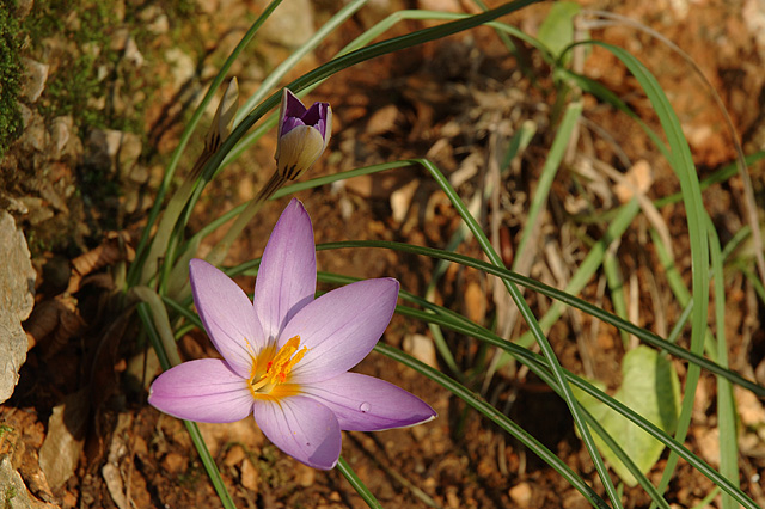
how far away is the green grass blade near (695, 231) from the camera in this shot 25.7 centimeters
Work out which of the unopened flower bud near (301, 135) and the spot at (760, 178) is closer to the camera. the unopened flower bud near (301, 135)
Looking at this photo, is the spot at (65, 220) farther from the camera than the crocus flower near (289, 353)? yes
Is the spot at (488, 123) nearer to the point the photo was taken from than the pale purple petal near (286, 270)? no
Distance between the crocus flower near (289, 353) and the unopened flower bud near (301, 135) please 4.7 centimeters
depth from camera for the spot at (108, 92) 30.5 centimeters
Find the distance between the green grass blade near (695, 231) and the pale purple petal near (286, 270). 10.5 centimeters
